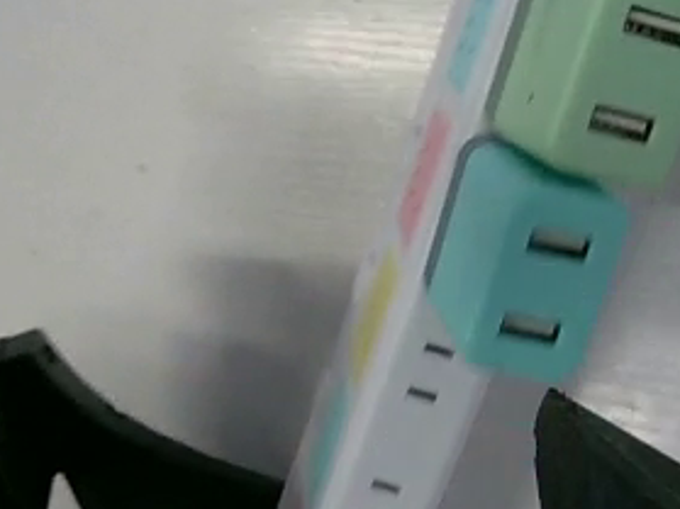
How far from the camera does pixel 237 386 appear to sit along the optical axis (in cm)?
36.9

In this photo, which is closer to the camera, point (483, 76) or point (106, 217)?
point (483, 76)

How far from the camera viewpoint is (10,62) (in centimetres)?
41.6

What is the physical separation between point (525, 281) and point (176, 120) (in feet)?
0.71

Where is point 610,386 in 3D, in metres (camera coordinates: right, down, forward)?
(0.082, 0.040, 0.294)

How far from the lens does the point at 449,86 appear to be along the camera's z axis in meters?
0.24

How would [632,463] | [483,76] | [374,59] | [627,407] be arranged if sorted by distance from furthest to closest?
[374,59] → [627,407] → [483,76] → [632,463]

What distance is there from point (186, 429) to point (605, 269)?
9.39 inches

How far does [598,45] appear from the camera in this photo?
0.588ft

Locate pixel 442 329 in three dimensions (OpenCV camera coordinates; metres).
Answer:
(0.025, 0.019, 0.236)

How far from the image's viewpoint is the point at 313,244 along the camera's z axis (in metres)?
0.34

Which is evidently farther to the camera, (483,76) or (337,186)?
(337,186)

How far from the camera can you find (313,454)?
0.929ft

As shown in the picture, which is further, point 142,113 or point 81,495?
point 142,113

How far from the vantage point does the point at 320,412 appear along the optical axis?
0.29 m

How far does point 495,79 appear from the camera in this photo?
0.21m

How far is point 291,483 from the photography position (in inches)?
12.08

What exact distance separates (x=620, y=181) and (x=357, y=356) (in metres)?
0.10

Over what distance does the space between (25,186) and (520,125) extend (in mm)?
284

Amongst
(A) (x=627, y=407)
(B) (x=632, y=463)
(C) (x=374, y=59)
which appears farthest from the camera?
(C) (x=374, y=59)

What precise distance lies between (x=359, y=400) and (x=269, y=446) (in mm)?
126

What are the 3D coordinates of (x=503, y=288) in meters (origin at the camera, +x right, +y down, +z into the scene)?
(0.032, 0.007, 0.188)

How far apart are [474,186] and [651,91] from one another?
4.1 cm
